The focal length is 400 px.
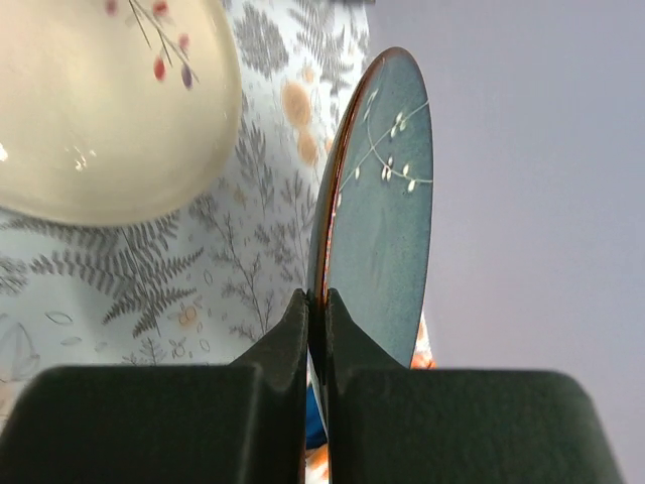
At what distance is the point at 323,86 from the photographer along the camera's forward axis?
0.400 meters

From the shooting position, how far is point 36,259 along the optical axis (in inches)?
7.55

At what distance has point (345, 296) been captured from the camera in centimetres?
17.8

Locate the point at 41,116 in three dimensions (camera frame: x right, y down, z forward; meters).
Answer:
(-0.138, -0.064, 0.192)

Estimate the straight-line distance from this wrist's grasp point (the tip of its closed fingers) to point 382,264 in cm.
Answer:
6.6

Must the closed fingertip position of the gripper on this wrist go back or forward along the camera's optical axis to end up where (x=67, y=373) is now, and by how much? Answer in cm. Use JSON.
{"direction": "back", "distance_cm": 11.5}

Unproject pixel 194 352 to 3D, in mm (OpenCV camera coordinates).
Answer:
(-84, 69, 257)

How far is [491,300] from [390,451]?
53.9cm

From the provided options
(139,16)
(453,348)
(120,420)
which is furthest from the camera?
(453,348)

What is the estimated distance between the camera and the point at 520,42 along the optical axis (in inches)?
17.03

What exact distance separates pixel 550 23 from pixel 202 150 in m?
0.394

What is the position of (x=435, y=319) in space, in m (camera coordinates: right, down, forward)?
(0.163, 0.105, 0.570)

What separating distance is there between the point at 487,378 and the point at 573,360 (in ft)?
1.811

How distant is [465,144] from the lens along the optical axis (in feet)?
1.609

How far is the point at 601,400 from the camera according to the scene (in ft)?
1.561

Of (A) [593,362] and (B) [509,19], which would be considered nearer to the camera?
(B) [509,19]

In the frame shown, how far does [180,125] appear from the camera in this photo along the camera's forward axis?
0.255m

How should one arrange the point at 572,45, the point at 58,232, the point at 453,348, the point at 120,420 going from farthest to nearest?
1. the point at 453,348
2. the point at 572,45
3. the point at 58,232
4. the point at 120,420

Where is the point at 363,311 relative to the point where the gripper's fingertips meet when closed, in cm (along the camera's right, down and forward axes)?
(2.1, 1.3, 4.6)

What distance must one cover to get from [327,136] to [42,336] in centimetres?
29.3

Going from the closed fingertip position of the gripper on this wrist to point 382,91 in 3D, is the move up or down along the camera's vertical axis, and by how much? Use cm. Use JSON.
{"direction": "up", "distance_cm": 8.4}

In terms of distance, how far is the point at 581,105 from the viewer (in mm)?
416

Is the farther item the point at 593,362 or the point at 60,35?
the point at 593,362

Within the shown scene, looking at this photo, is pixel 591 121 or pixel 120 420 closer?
pixel 120 420

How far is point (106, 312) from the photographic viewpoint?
0.708 feet

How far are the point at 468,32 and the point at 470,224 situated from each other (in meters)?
0.228

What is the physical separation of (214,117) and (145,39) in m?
0.061
